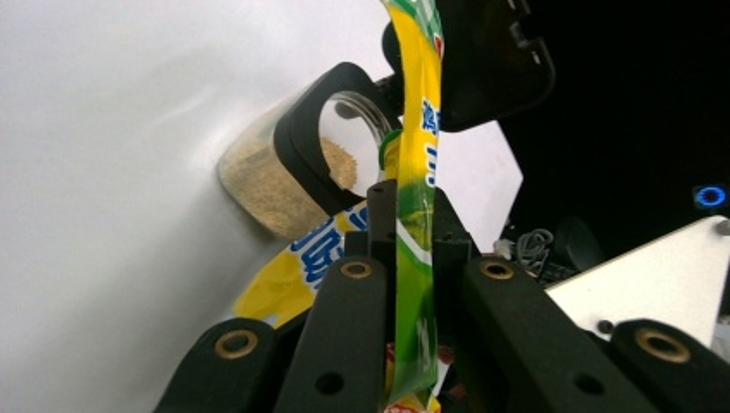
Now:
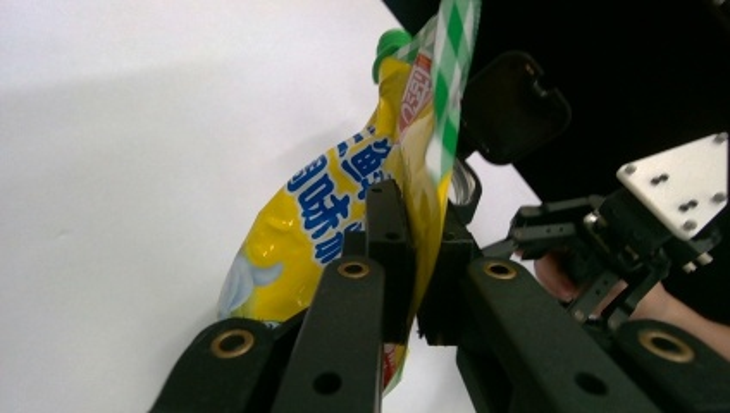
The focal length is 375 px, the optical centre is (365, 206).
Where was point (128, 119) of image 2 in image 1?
out of view
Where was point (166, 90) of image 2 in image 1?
out of view
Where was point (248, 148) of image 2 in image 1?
[56, 82]
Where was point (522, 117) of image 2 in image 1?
[485, 74]
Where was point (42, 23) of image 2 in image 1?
out of view
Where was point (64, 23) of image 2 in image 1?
out of view
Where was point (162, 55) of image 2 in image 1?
out of view
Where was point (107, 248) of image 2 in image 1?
out of view
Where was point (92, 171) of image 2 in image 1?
out of view
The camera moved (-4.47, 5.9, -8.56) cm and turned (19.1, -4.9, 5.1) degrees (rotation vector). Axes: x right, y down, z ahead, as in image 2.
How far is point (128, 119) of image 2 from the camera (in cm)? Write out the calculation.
In image 1: out of view, so can't triangulate
Depth by eye ≈ 23.1 cm
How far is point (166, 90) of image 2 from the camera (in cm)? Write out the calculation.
In image 1: out of view, so can't triangulate
Depth by eye ≈ 25.8 cm
